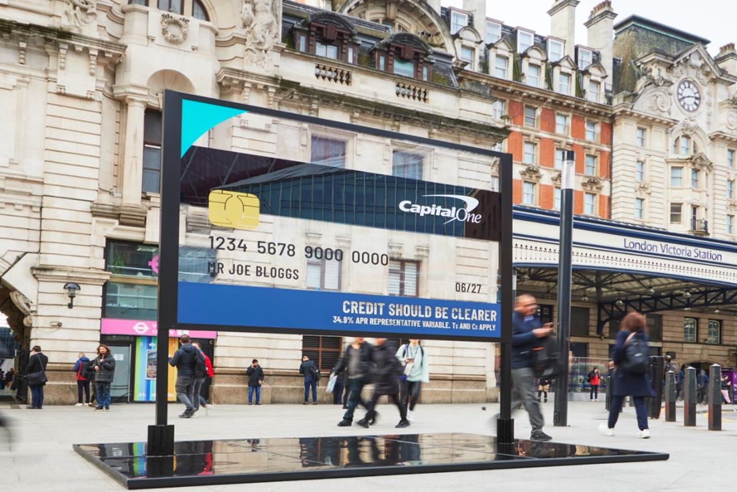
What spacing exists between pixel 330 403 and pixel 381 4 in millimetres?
21541

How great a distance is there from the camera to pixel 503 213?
35.9 feet

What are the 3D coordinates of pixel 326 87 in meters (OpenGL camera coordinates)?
(-1.43, 5.42, -29.02)

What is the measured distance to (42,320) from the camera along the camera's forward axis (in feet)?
75.7

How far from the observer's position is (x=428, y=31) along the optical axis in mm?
41336

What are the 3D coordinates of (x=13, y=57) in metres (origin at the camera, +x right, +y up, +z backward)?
(-9.86, 5.23, -23.44)

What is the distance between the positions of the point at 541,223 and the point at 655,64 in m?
23.2

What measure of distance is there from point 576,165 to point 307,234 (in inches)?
1573

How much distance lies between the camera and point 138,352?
25.0 metres

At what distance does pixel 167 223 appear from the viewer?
8.41 metres

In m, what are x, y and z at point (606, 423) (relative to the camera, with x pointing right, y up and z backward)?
(4.57, -3.39, -16.27)

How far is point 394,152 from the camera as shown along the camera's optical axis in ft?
32.2

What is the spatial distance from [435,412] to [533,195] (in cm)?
2577

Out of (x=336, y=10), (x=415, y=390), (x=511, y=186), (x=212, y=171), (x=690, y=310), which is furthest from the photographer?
(x=690, y=310)

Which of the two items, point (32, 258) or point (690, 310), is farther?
point (690, 310)

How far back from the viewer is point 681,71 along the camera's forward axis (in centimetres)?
5121

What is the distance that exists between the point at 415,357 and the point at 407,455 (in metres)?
7.87

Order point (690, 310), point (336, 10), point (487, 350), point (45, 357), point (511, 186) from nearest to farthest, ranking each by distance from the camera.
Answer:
point (511, 186) → point (45, 357) → point (487, 350) → point (336, 10) → point (690, 310)

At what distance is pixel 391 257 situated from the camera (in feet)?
32.4

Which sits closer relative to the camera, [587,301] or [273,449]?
[273,449]

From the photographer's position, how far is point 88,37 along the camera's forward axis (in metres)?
23.9

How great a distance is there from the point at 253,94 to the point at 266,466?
2065cm

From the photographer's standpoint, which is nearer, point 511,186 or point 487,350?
point 511,186
